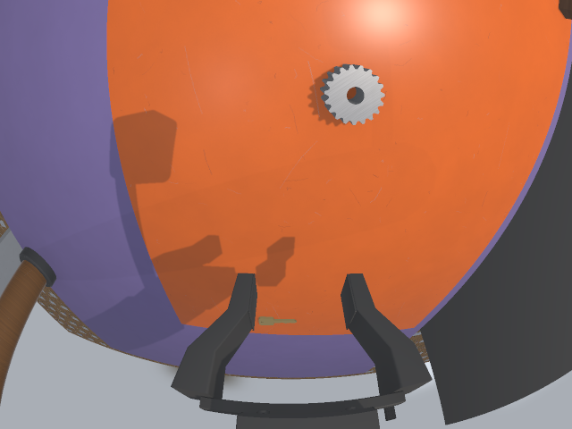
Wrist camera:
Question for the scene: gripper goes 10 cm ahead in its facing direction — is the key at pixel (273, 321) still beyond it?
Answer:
no
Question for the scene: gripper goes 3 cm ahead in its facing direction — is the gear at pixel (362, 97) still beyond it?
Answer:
yes
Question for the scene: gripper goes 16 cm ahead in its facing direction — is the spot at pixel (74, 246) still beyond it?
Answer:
no
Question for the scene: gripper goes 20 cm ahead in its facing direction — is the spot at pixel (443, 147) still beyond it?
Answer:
no
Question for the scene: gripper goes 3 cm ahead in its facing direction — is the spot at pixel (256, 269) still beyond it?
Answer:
yes
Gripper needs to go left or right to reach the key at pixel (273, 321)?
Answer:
left
